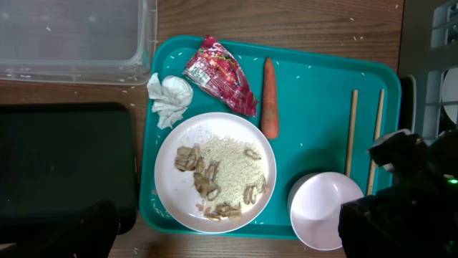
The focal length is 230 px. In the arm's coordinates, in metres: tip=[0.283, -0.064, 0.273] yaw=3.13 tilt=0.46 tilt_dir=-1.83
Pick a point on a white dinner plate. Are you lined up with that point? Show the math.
White dinner plate: pixel (222, 125)
Where the gripper would land: (207, 149)
Gap right in the image ≈ 0.023 m
Gap up in the image ≈ 0.039 m
Image right, in the arm's axes = (cos(yaw), sin(yaw)) = (cos(3.13), sin(3.13)) = (-1.000, 0.012)
Image up, in the arm's axes = (-sin(yaw), cos(yaw)) = (-0.012, -1.000)
Move = gap right × image right + gap up × image up = 0.023 × (-1.000, 0.012) + 0.039 × (-0.012, -1.000) = (-0.023, -0.039) m
Goal = tip + move = (0.283, -0.064) + (-0.023, -0.039) = (0.260, -0.103) m
Distance to move = √((-0.023)² + (-0.039)²) = 0.045 m
Lined up (within 0.02 m)? 0.045 ≥ 0.02, so no
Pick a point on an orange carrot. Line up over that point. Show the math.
Orange carrot: pixel (269, 119)
Where the gripper would land: (207, 149)
Gap right in the image ≈ 0.093 m
Gap up in the image ≈ 0.049 m
Image right, in the arm's axes = (cos(yaw), sin(yaw)) = (cos(3.13), sin(3.13)) = (-1.000, 0.012)
Image up, in the arm's axes = (-sin(yaw), cos(yaw)) = (-0.012, -1.000)
Move = gap right × image right + gap up × image up = 0.093 × (-1.000, 0.012) + 0.049 × (-0.012, -1.000) = (-0.094, -0.048) m
Goal = tip + move = (0.283, -0.064) + (-0.094, -0.048) = (0.189, -0.112) m
Distance to move = √((-0.094)² + (-0.048)²) = 0.106 m
Lined up to begin with (within 0.02 m)? 0.106 ≥ 0.02, so no
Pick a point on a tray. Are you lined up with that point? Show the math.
Tray: pixel (318, 78)
Where the gripper would land: (207, 149)
Gap right in the image ≈ 0.185 m
Gap up in the image ≈ 0.120 m
Image right, in the arm's axes = (cos(yaw), sin(yaw)) = (cos(3.13), sin(3.13)) = (-1.000, 0.012)
Image up, in the arm's axes = (-sin(yaw), cos(yaw)) = (-0.012, -1.000)
Move = gap right × image right + gap up × image up = 0.185 × (-1.000, 0.012) + 0.120 × (-0.012, -1.000) = (-0.186, -0.118) m
Goal = tip + move = (0.283, -0.064) + (-0.186, -0.118) = (0.097, -0.182) m
Distance to move = √((-0.186)² + (-0.118)²) = 0.220 m
Lined up (within 0.02 m)? 0.220 ≥ 0.02, so no
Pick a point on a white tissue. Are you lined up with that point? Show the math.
White tissue: pixel (170, 95)
Where the gripper would land: (207, 149)
Gap right in the image ≈ -0.054 m
Gap up in the image ≈ 0.079 m
Image right, in the arm's axes = (cos(yaw), sin(yaw)) = (cos(3.13), sin(3.13)) = (-1.000, 0.012)
Image up, in the arm's axes = (-sin(yaw), cos(yaw)) = (-0.012, -1.000)
Move = gap right × image right + gap up × image up = -0.054 × (-1.000, 0.012) + 0.079 × (-0.012, -1.000) = (0.053, -0.080) m
Goal = tip + move = (0.283, -0.064) + (0.053, -0.080) = (0.336, -0.144) m
Distance to move = √(0.053² + (-0.080)²) = 0.096 m
Lined up (within 0.02 m)? 0.096 ≥ 0.02, so no
